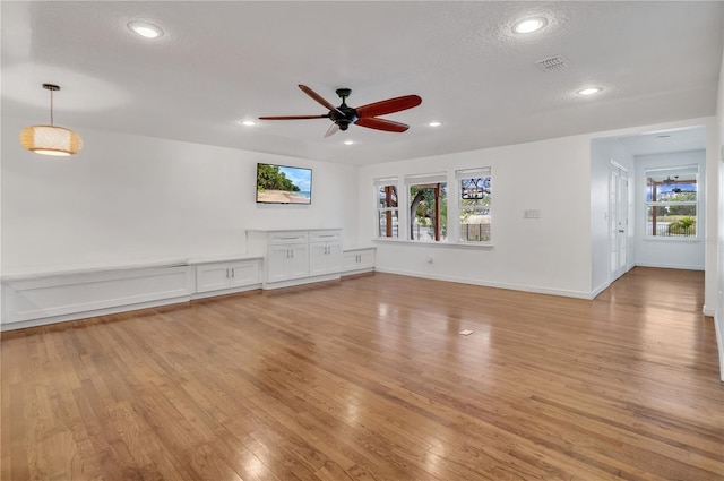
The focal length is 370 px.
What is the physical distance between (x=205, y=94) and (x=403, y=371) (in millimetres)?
3352

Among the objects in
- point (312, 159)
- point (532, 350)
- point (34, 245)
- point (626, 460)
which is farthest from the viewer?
point (312, 159)

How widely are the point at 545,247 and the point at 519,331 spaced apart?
2.46 m

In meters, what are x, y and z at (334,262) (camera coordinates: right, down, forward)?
(-0.56, 0.44, 7.50)

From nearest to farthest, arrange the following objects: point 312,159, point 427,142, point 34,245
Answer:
1. point 34,245
2. point 427,142
3. point 312,159

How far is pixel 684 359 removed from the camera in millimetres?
3197

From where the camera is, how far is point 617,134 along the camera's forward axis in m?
5.22

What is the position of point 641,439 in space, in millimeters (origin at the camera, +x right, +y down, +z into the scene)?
(1566, 1114, 2068)

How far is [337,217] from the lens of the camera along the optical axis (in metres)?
8.34

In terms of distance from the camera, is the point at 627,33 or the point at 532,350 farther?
the point at 532,350

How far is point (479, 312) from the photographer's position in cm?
486

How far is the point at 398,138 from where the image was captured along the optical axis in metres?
6.05

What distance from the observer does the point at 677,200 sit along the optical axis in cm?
830

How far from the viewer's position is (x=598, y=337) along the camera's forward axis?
12.4 feet

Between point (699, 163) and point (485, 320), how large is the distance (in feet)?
23.2

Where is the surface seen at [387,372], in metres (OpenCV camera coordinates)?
(0.21, 1.08, 3.01)

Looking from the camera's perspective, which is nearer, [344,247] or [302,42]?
[302,42]

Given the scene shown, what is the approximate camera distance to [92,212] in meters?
5.07

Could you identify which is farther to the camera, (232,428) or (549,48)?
(549,48)

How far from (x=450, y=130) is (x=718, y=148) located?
3.03m

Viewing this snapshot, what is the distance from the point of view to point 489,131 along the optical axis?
549 cm

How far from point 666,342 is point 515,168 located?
11.4ft

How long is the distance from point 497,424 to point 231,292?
493 cm
